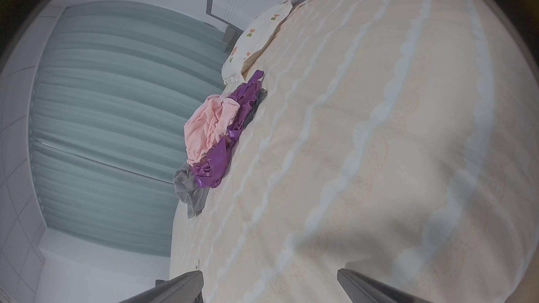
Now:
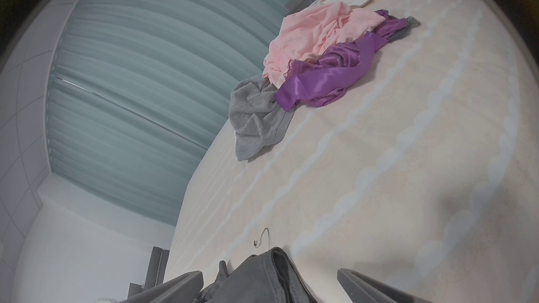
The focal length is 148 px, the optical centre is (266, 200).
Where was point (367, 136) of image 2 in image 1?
[218, 217]
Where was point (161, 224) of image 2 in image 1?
[159, 258]
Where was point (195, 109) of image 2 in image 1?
[166, 154]
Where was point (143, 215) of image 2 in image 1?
[141, 253]
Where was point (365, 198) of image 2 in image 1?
[214, 248]
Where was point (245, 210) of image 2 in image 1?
[195, 249]
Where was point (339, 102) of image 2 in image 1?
[218, 187]
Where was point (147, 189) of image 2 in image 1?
[140, 229]
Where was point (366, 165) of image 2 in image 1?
[216, 233]
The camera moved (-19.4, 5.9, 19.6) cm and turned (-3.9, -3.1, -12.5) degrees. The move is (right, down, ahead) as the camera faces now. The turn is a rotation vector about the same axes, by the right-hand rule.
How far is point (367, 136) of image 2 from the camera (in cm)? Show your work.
In image 1: (218, 217)
Lens distortion: too large to triangulate
Depth by eye ≈ 12.6 cm
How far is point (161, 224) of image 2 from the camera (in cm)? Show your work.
In image 1: (159, 258)
Lens distortion: too large to triangulate
Depth by eye ≈ 220.3 cm
